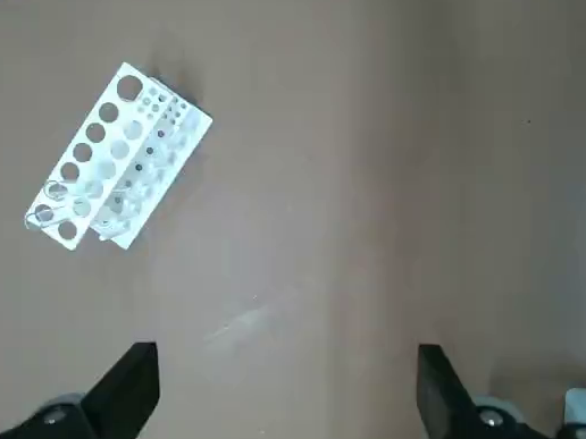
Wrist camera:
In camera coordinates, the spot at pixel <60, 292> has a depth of 648 mm.
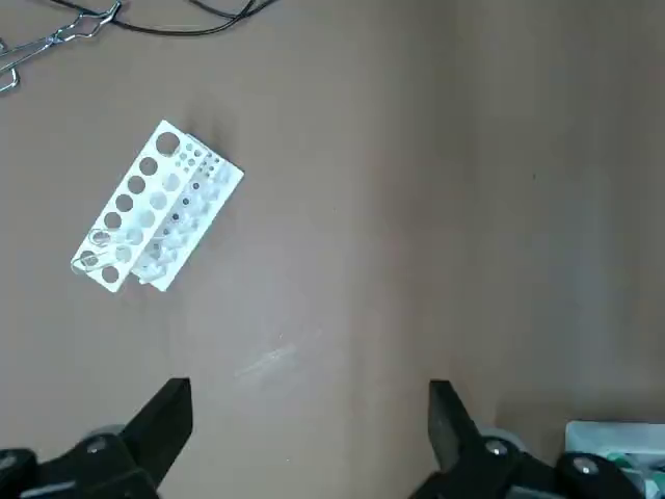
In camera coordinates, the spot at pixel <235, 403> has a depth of 639 mm.
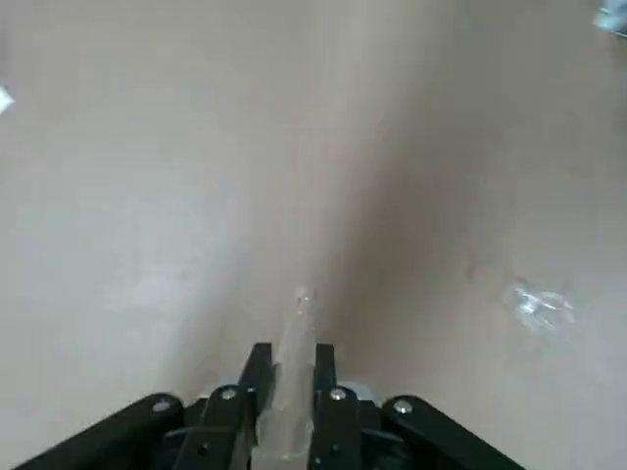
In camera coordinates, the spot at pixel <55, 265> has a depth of 478 mm.
